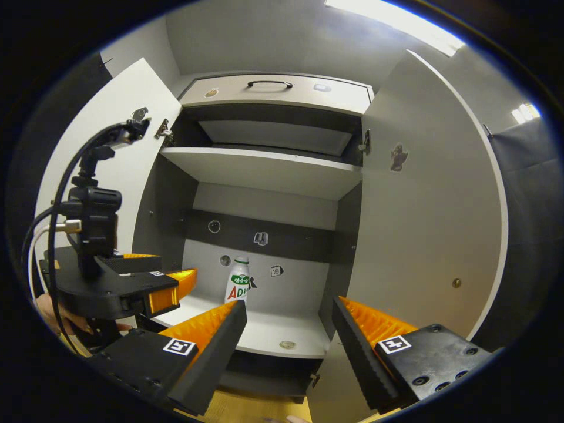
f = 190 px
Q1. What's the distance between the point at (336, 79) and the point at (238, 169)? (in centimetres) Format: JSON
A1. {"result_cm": 38.9}

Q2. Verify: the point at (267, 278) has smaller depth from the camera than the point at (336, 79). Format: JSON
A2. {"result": false}

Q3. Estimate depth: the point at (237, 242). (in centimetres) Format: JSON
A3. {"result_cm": 55.2}

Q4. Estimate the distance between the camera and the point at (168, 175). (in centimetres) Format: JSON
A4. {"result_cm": 42.6}

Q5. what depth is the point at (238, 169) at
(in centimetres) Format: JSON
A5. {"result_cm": 44.8}

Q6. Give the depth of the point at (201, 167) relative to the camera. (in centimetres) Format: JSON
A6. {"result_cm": 45.4}

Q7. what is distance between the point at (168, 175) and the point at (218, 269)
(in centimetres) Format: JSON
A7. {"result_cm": 35.2}

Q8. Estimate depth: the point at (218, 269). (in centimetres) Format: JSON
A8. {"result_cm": 53.6}

